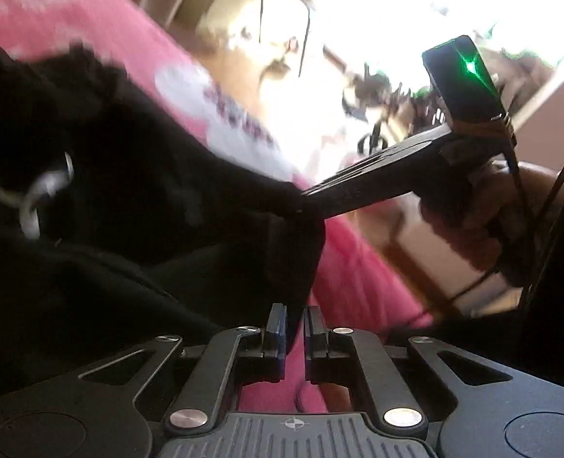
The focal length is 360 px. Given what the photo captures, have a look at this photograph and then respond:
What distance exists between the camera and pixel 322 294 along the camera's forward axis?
293 millimetres

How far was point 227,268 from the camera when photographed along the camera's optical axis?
243mm

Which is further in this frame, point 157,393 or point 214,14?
point 214,14

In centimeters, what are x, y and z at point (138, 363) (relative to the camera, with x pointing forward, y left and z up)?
(8.2, 3.6, -3.3)

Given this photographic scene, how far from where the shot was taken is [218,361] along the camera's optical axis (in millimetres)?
80

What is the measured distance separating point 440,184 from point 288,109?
5.481 feet

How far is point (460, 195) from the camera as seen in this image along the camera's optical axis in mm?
223

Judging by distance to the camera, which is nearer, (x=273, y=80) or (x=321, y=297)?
(x=321, y=297)

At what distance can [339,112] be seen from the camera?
203.3cm

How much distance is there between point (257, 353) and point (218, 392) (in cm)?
2.8

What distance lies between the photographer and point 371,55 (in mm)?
2065

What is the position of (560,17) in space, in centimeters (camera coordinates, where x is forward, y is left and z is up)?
(150.0, -172.8, 133.4)

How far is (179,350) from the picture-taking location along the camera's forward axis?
3.48 inches

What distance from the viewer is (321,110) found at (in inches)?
79.49

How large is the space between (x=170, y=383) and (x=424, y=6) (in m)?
2.485

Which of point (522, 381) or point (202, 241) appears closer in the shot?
point (522, 381)

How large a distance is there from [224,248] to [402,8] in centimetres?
232.8
